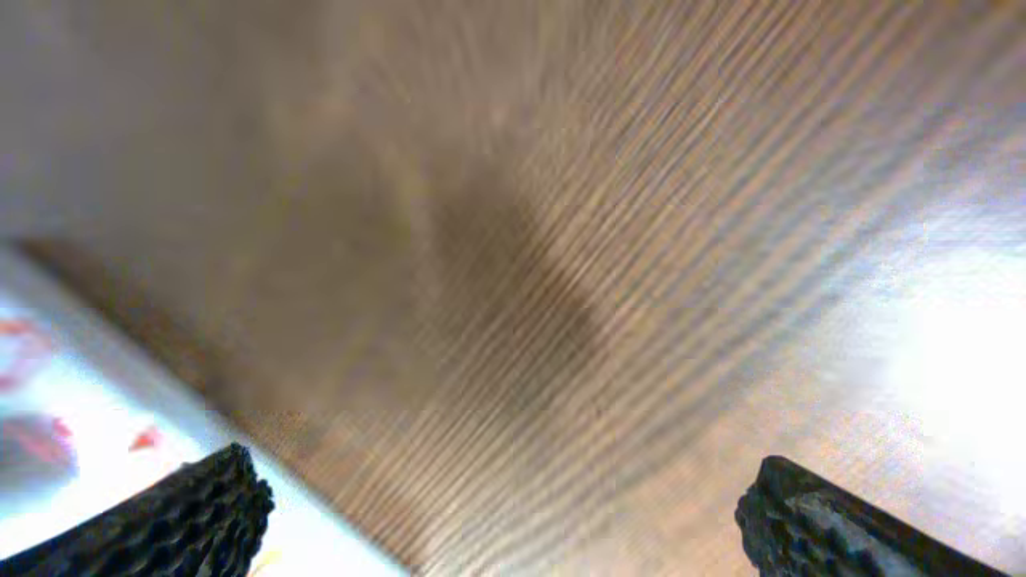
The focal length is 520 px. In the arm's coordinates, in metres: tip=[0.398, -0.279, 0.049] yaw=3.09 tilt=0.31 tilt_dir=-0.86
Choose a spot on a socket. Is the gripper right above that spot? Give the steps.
Socket: at (64, 407)
Where the gripper would land: (552, 370)
Gap right in the picture ≈ -0.148 m
Gap up in the picture ≈ -0.018 m
Picture right, in the arm's axes = (cos(yaw), sin(yaw)) = (cos(3.09), sin(3.09)) = (-0.999, 0.052)
Picture up, in the arm's axes = (-sin(yaw), cos(yaw)) = (-0.052, -0.999)
Move = gap right * picture right + gap up * picture up = -0.148 * (-0.999, 0.052) + (-0.018) * (-0.052, -0.999) = (0.149, 0.010) m
Goal = tip + move = (0.398, -0.279) + (0.149, 0.010) = (0.547, -0.269) m
Distance to move = sqrt(0.149^2 + 0.010^2) = 0.149 m
Lined up (within 0.02 m)? 0.149 >= 0.02, so no
